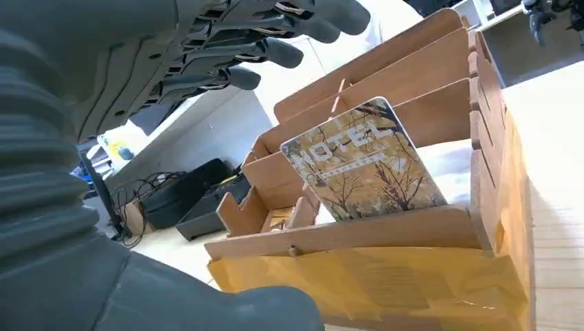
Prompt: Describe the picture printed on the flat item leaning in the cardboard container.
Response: It shows bare, branching trees on a golden-brown background with pale lettering above them.

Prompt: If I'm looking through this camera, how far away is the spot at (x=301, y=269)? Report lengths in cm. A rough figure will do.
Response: 18

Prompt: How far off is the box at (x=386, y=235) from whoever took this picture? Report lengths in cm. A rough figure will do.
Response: 13

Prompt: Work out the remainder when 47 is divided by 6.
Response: The remainder is 5.

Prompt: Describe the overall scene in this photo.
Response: A dark robotic hand reaches in from the left and top over an open brown cardboard container with compartments. A flat printed item rests at an angle in the container, which sits on a pale surface. Black boxes and tangled cables are visible in the background on the left.

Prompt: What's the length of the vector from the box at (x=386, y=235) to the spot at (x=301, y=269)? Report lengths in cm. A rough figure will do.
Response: 7

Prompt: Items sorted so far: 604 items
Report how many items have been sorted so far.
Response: So far, 604 items have been sorted.

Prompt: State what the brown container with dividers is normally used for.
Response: Holding and sorting items

